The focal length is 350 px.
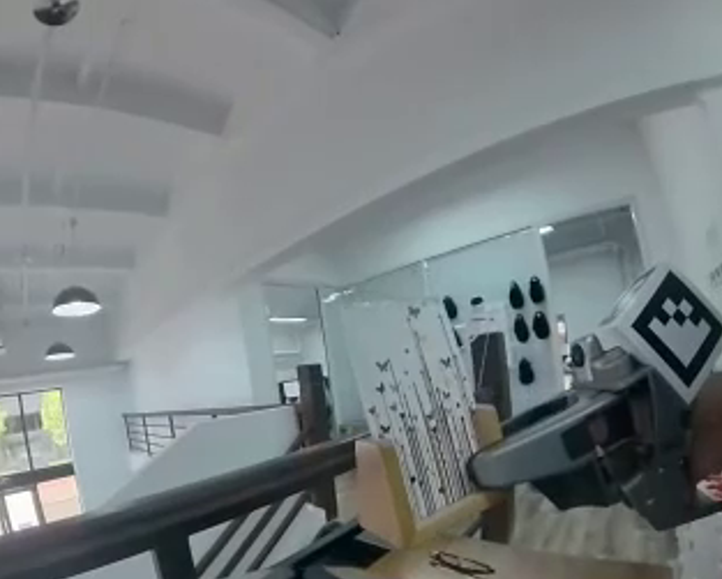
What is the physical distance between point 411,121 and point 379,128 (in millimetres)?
228

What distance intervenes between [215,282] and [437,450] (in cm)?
346.2

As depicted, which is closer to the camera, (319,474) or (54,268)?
(319,474)

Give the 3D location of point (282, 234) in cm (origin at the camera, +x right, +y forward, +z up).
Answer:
(-59.8, 276.1, 44.7)

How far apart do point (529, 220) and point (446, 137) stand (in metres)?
1.748

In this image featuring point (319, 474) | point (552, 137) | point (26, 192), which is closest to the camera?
point (319, 474)

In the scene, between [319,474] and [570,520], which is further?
[570,520]

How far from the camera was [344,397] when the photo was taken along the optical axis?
170.84 inches

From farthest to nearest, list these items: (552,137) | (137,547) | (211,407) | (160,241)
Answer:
1. (160,241)
2. (211,407)
3. (552,137)
4. (137,547)

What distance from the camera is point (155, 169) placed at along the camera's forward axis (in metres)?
3.608

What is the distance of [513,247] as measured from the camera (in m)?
3.548

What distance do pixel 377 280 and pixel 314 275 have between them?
2.603 ft

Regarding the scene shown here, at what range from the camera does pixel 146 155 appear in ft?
10.990

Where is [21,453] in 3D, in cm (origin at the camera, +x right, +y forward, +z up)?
(-558.6, 364.2, -232.9)

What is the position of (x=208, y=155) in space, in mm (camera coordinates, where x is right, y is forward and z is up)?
(-1512, 3512, 1471)

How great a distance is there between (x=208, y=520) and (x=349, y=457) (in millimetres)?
368

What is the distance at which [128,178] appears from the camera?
11.686 ft

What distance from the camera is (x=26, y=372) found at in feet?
12.941

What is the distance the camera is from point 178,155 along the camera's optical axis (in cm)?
353.4

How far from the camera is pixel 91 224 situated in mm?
3848

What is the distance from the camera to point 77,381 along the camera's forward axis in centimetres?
459.3

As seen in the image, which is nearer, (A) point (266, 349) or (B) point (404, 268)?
(A) point (266, 349)

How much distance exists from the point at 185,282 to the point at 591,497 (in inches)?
163.95
